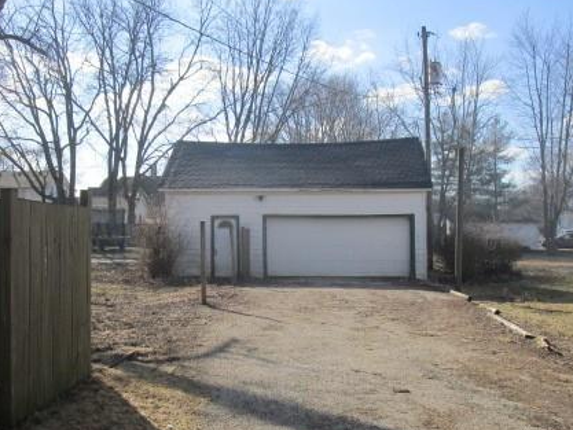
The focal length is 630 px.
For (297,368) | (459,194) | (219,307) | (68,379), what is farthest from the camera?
(459,194)

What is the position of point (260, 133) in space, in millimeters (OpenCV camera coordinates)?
(-1839, -5600, 44140)

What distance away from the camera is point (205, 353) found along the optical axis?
7884 millimetres

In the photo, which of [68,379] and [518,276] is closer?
[68,379]

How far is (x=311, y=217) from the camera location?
21.2 metres

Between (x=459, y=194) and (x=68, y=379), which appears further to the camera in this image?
(x=459, y=194)

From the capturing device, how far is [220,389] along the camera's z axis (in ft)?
20.0

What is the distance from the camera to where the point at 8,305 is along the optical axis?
4.24m

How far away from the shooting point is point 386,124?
4435cm

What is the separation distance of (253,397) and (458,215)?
523 inches

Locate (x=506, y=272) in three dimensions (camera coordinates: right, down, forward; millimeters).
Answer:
(7183, 1906, 20980)

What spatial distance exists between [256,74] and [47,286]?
39593 mm

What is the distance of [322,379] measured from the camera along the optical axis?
662 cm

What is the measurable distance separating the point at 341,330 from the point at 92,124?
1302 inches

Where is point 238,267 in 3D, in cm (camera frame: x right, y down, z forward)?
(-157, 170, 2039)

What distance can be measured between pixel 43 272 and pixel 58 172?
3488 cm

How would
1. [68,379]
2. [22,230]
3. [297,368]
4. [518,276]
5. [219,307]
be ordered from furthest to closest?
[518,276]
[219,307]
[297,368]
[68,379]
[22,230]

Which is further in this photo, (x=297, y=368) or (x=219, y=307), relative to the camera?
(x=219, y=307)

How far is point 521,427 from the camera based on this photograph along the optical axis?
516 centimetres

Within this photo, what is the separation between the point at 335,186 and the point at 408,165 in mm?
2815

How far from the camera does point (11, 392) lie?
166 inches

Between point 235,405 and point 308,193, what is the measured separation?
15.9 m

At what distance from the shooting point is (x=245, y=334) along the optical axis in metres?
9.47
